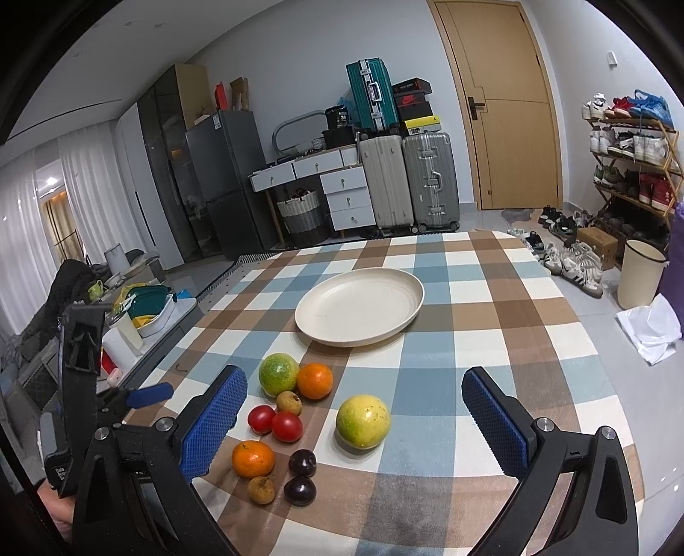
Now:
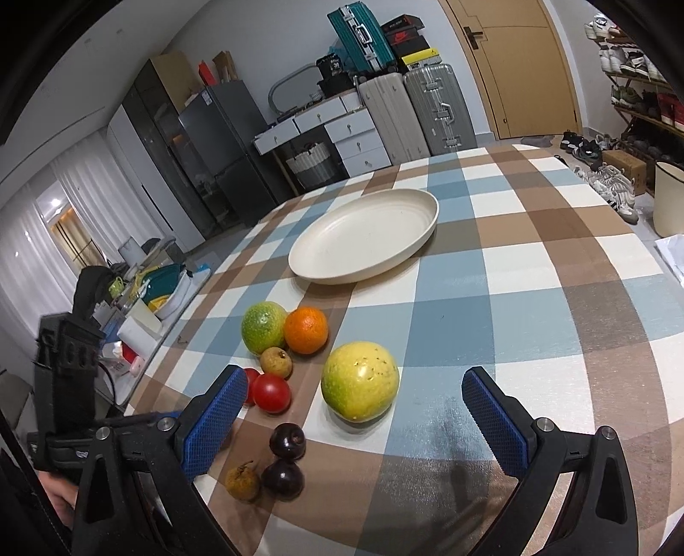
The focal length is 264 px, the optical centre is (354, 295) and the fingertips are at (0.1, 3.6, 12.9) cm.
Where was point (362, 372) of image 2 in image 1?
[369, 415]
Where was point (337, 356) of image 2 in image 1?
[353, 403]
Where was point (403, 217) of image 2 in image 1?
[393, 295]
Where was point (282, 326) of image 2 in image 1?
[296, 376]
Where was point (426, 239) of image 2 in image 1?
[412, 319]
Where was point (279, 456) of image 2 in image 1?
[297, 474]
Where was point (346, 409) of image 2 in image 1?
[358, 439]
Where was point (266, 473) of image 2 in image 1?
[289, 484]
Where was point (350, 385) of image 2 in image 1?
[362, 423]
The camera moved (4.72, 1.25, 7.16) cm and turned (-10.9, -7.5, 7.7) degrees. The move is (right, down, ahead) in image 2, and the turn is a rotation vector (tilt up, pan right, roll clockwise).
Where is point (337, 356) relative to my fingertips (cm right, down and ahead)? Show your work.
Match in image 1: (353, 403)
Lens distortion: small
Corrected for the turn = (353, 403) rotated by (10.9, 7.5, -7.7) degrees = (397, 346)
Shift in x = 397 − 337 = 60 px
Pixels from centre = 397 − 354 = 43 px
Depth = (focal length × move right − pixels from centre × move ahead) / shift = (264 × 4.72 − 43 × 7.16) / 60 = (1246.08 − 307.88) / 60 = 938.2 / 60 = 15.6 cm
Right of the camera = (x − centre x) × depth / focal length = (337 − 354) × 15.6 / 264 = -1.0 cm
Down from the camera = (y − centre y) × depth / focal length = (356 − 295) × 15.6 / 264 = 3.6 cm
Offset = (right, down, depth) − fingertips = (-1.0, 3.6, 15.6) − (0.1, 3.6, 12.9) = (-1.1, 0.0, 2.7) cm
If I closed now, would that point be between the fingertips? no
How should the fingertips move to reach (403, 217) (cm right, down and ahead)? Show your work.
Match in image 1: (393, 295)
Lens distortion: too large to triangulate
Depth by eye ≈ 33.5 cm
Right of the camera ≈ 6.5 cm
Down from the camera ≈ -10.5 cm
Offset = (right, down, depth) − fingertips = (6.5, -10.5, 33.5) − (0.1, 3.6, 12.9) = (6.4, -14.1, 20.6) cm
If I closed now, would that point be between the fingertips? no
